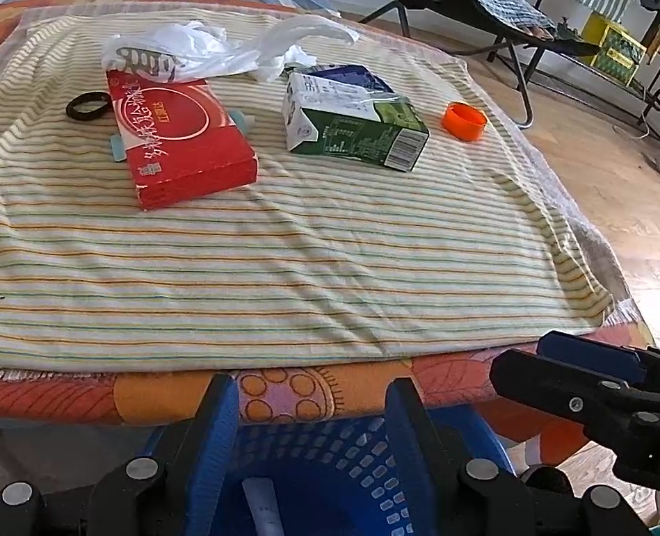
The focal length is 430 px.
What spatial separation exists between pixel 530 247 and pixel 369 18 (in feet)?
4.57

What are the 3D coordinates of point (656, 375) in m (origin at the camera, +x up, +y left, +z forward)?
(-0.049, -0.156, 0.156)

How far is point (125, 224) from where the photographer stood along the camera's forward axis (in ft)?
0.76

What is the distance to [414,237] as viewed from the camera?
0.967 feet

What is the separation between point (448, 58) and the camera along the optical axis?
1.982 feet

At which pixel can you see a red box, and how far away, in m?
[179, 140], 0.245 m

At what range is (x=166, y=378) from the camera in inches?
7.44

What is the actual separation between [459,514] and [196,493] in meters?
0.05

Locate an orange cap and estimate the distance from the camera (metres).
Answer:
(464,120), 0.407 metres

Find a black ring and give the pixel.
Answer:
(89,106)

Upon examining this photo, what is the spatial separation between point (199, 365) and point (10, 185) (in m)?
0.18

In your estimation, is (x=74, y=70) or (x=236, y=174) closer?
(x=236, y=174)

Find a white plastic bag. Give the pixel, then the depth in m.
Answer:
(197, 49), 0.268 m

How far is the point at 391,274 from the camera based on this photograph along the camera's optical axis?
10.58 inches

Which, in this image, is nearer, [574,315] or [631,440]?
[631,440]

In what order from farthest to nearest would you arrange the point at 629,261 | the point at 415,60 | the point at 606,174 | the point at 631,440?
the point at 606,174
the point at 629,261
the point at 415,60
the point at 631,440

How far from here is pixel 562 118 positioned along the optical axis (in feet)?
5.32

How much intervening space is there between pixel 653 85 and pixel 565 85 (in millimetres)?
691

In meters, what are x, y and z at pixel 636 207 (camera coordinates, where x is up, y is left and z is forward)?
(0.233, -1.154, 1.304)

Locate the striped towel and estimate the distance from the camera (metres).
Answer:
(238,258), 0.241 metres

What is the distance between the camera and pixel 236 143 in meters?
0.25

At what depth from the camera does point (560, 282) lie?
329 millimetres
